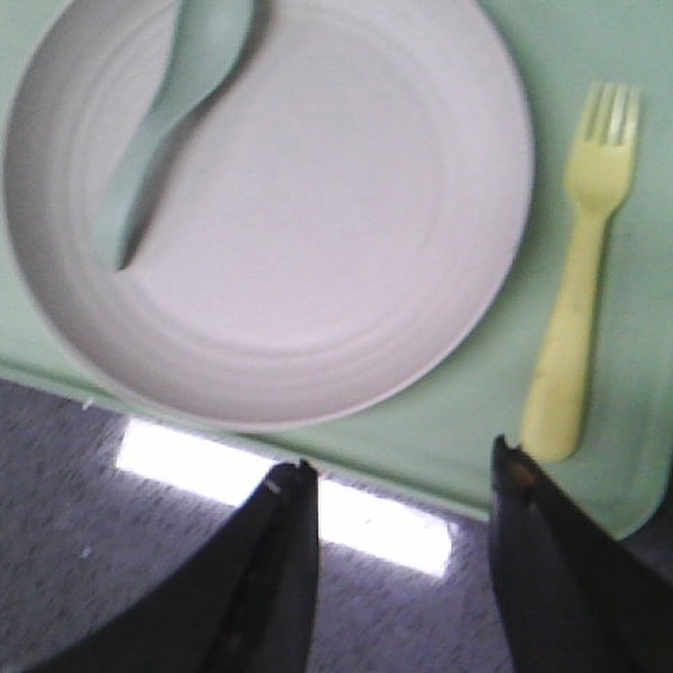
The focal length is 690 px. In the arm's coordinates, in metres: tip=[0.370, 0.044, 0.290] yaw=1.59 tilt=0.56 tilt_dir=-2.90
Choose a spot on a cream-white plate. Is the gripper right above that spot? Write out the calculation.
Cream-white plate: at (332, 237)
Spot straight below the gripper: (461, 473)
Error right in the picture ≈ -0.052 m
Error up in the picture ≈ 0.103 m
Picture right, in the arm's axes = (cos(yaw), sin(yaw)) = (cos(1.59), sin(1.59)) = (-0.019, 1.000)
Picture up, in the arm's axes = (-sin(yaw), cos(yaw)) = (-1.000, -0.019)
Move = error right * picture right + error up * picture up = -0.052 * (-0.019, 1.000) + 0.103 * (-1.000, -0.019) = (-0.102, -0.054) m
New position = tip + move = (0.370, 0.044) + (-0.102, -0.054) = (0.268, -0.010) m
Distance to move = sqrt((-0.102)^2 + (-0.054)^2) = 0.115 m
Lined up (within 0.02 m)? 0.115 >= 0.02, so no
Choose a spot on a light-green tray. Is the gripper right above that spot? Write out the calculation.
Light-green tray: at (421, 442)
Spot straight below the gripper: (461, 473)
Error right in the picture ≈ -0.017 m
Error up in the picture ≈ 0.012 m
Picture right, in the arm's axes = (cos(yaw), sin(yaw)) = (cos(1.59), sin(1.59)) = (-0.019, 1.000)
Picture up, in the arm's axes = (-sin(yaw), cos(yaw)) = (-1.000, -0.019)
Move = error right * picture right + error up * picture up = -0.017 * (-0.019, 1.000) + 0.012 * (-1.000, -0.019) = (-0.012, -0.017) m
New position = tip + move = (0.370, 0.044) + (-0.012, -0.017) = (0.358, 0.027) m
Distance to move = sqrt((-0.012)^2 + (-0.017)^2) = 0.021 m
Lined up (within 0.02 m)? 0.021 >= 0.02, so no
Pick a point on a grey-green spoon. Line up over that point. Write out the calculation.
Grey-green spoon: at (212, 31)
Spot straight below the gripper: (461, 473)
Error right in the picture ≈ -0.106 m
Error up in the picture ≈ 0.203 m
Picture right, in the arm's axes = (cos(yaw), sin(yaw)) = (cos(1.59), sin(1.59)) = (-0.019, 1.000)
Picture up, in the arm's axes = (-sin(yaw), cos(yaw)) = (-1.000, -0.019)
Move = error right * picture right + error up * picture up = -0.106 * (-0.019, 1.000) + 0.203 * (-1.000, -0.019) = (-0.201, -0.110) m
New position = tip + move = (0.370, 0.044) + (-0.201, -0.110) = (0.169, -0.066) m
Distance to move = sqrt((-0.201)^2 + (-0.110)^2) = 0.229 m
Lined up to begin with (within 0.02 m)? 0.229 >= 0.02, so no
